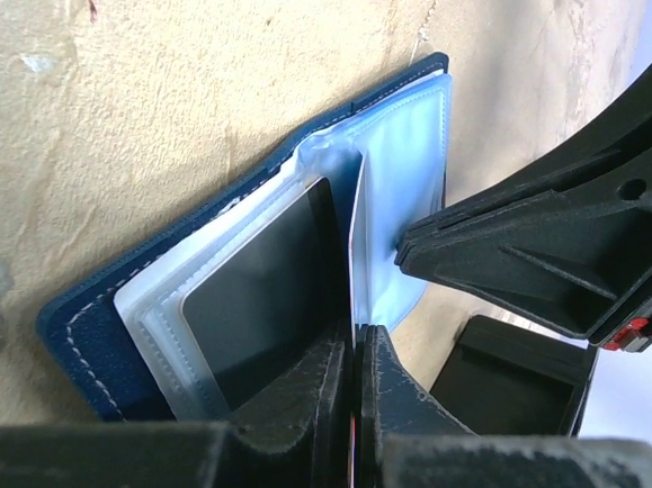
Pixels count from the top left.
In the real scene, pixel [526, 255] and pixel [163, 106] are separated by 13 centimetres, point to point.
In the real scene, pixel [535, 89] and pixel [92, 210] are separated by 30 centimetres, point to point.
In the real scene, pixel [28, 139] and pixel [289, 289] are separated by 7 centimetres, point to point.
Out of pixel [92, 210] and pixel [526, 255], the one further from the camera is pixel [526, 255].
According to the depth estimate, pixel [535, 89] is 31 centimetres from the camera.
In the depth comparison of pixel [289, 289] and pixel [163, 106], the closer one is pixel [163, 106].
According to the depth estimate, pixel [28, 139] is 9 centimetres from the camera.
